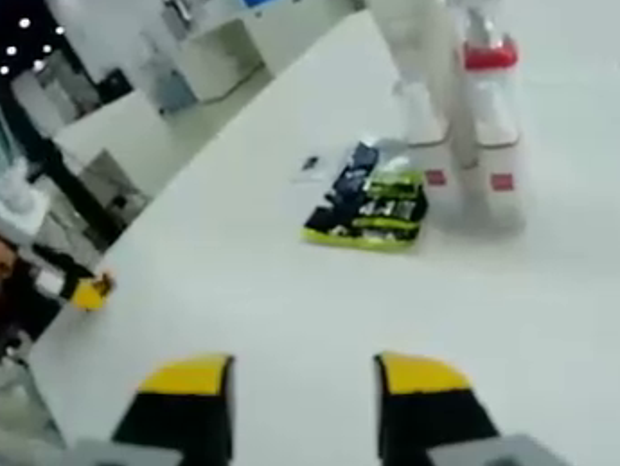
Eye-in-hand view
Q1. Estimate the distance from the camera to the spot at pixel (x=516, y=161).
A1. ~21.1 centimeters

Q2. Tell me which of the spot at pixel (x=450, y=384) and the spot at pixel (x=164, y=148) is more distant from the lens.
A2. the spot at pixel (x=164, y=148)

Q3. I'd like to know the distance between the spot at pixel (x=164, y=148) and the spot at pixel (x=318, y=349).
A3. ~203.0 centimeters

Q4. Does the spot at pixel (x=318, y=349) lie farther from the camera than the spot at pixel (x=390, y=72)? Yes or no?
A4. no

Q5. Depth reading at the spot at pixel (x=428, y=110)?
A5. ~22.9 centimeters

